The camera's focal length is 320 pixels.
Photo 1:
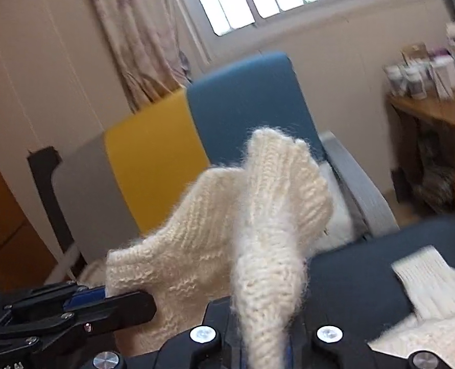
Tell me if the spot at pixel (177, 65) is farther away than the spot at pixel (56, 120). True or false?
False

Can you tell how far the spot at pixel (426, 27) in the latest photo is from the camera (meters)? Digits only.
1.08

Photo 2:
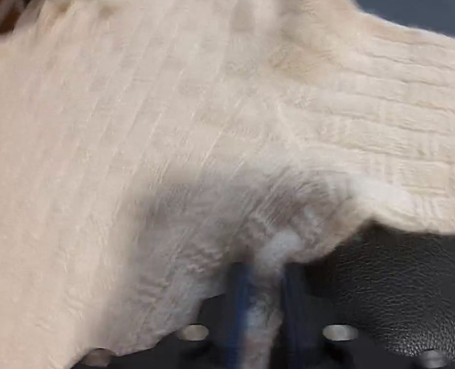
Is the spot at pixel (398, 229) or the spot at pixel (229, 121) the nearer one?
spot at pixel (398, 229)

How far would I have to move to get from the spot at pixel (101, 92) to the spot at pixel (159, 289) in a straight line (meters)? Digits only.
0.13

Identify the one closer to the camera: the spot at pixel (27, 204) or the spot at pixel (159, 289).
spot at pixel (159, 289)

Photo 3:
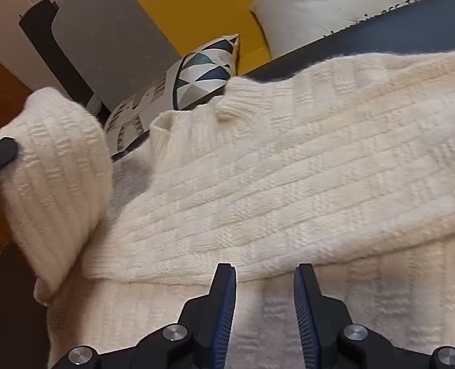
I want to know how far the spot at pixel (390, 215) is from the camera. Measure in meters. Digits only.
0.15

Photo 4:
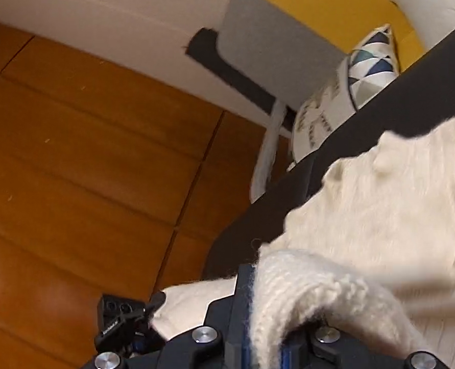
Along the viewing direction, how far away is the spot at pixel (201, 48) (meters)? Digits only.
1.33

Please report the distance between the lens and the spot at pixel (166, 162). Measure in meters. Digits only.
1.60

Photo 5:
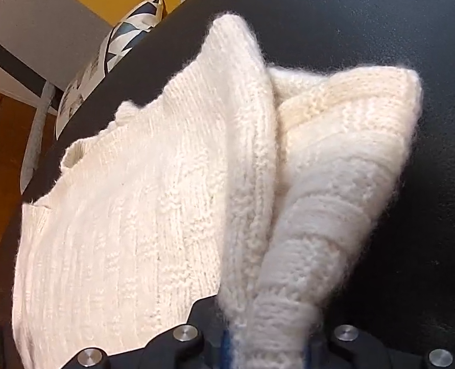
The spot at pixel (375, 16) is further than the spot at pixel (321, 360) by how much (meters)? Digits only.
0.07

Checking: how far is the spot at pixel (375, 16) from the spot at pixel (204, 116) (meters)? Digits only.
0.12

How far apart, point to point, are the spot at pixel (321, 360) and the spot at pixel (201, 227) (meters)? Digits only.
0.10

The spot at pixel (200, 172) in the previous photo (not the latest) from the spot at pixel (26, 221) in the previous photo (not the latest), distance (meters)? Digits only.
0.93

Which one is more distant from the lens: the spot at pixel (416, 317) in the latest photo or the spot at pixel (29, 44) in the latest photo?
spot at pixel (29, 44) in the latest photo

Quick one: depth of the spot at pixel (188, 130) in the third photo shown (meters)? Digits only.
0.34

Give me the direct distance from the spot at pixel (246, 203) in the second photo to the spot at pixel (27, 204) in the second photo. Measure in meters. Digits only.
0.14

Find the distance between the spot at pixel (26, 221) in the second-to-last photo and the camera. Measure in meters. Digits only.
1.27

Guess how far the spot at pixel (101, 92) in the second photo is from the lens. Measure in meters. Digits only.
0.19

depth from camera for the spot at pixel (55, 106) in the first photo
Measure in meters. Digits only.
1.37

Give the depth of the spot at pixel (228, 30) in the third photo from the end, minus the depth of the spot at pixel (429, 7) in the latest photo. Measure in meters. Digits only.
0.70

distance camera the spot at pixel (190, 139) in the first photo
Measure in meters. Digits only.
1.11

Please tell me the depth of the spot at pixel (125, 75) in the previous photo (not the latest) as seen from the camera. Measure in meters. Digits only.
1.73

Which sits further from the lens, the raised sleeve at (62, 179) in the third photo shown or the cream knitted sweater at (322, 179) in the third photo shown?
raised sleeve

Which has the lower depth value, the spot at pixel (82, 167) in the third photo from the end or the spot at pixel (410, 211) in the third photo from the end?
spot at pixel (410, 211) in the third photo from the end

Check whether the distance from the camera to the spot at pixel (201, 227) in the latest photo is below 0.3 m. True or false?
True

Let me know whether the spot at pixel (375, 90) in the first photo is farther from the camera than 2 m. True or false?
False

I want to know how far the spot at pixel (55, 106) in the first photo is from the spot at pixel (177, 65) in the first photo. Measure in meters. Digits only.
0.70

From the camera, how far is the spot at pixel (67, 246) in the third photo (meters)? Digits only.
0.26

